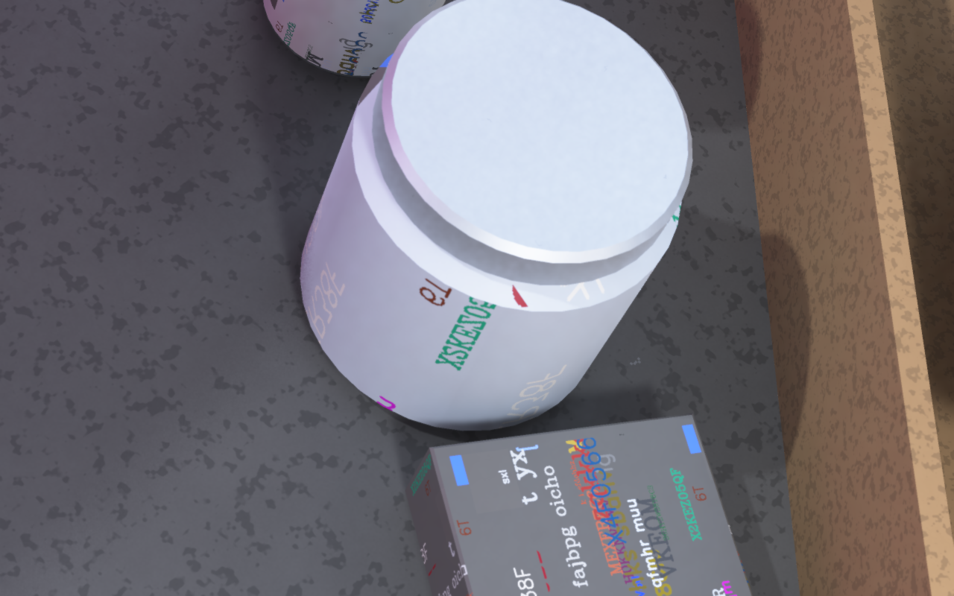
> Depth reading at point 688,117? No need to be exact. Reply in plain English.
The depth at point 688,117 is 0.68 m.
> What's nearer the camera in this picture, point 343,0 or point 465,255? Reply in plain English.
Of point 343,0 and point 465,255, the one in front from the camera's view is point 465,255.
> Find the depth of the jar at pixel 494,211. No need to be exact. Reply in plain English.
From the look of it, the jar at pixel 494,211 is 0.53 m from the camera.
